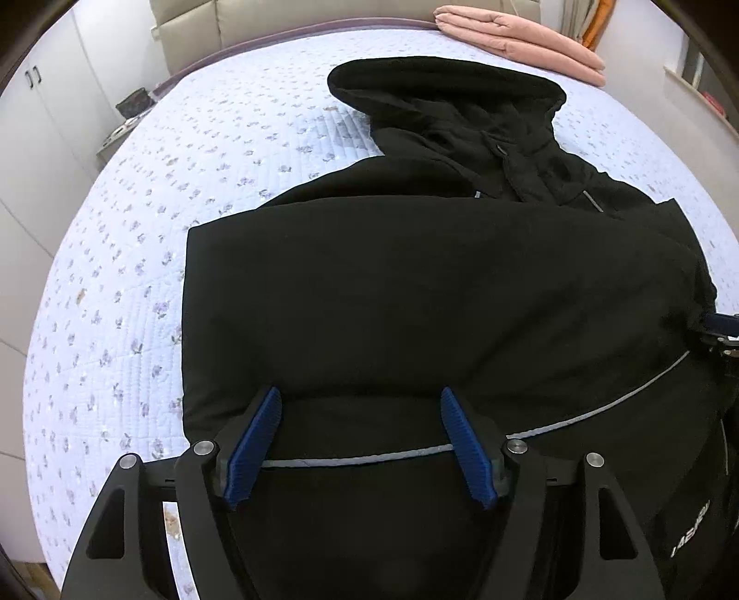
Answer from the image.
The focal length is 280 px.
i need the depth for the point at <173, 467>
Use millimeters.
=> 63 mm.
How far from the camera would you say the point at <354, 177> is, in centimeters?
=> 16 cm.
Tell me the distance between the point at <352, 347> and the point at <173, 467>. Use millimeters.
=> 85 mm.
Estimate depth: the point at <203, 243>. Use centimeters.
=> 14 cm.
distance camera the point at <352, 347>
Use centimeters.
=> 12 cm.
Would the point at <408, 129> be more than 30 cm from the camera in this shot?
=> No.
